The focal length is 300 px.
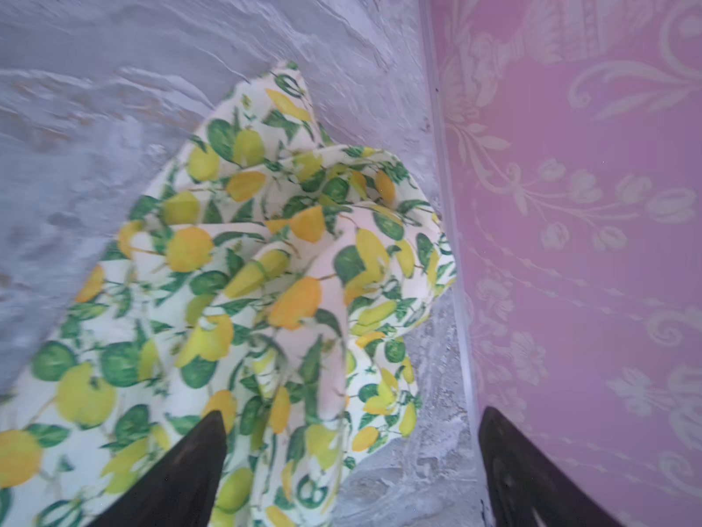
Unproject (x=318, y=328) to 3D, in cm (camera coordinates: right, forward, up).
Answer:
(-1.2, 11.2, -2.3)

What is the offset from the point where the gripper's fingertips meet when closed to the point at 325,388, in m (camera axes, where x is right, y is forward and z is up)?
(-0.008, 0.019, 0.004)

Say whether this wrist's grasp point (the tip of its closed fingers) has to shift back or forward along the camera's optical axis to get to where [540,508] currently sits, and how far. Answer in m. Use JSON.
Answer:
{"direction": "back", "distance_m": 0.031}

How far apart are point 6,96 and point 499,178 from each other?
364 mm

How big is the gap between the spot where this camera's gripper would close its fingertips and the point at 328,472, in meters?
0.052

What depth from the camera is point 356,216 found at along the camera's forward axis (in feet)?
0.477

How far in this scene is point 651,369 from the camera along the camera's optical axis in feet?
0.725

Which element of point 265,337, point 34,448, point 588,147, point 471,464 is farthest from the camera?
point 471,464

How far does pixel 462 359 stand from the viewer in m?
0.299

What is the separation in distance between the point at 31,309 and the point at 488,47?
1.318 feet

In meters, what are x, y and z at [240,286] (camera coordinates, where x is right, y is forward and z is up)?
(-0.058, 0.156, -0.011)

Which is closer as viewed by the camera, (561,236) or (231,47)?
(231,47)

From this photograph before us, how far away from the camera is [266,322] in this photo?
0.114 meters

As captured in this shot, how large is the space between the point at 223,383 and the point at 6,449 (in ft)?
0.310

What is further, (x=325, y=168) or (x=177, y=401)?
(x=325, y=168)

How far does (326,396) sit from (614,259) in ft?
0.809

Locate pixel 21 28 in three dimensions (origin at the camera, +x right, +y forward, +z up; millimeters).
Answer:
(-176, 154, 117)

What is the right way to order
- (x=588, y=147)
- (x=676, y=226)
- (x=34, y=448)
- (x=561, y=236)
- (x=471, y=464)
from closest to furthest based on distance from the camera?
1. (x=34, y=448)
2. (x=676, y=226)
3. (x=588, y=147)
4. (x=561, y=236)
5. (x=471, y=464)

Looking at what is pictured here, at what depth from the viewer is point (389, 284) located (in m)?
0.148

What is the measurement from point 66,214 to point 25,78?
0.226 feet

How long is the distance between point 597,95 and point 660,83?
3.5 cm

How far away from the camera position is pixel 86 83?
16.7 cm

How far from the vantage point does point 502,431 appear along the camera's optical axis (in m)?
0.081

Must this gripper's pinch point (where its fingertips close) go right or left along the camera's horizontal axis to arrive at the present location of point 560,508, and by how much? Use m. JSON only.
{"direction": "right", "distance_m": 0.043}

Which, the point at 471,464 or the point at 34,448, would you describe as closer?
the point at 34,448

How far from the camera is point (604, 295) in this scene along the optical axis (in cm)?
23.9

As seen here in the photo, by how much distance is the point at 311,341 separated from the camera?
0.111 metres
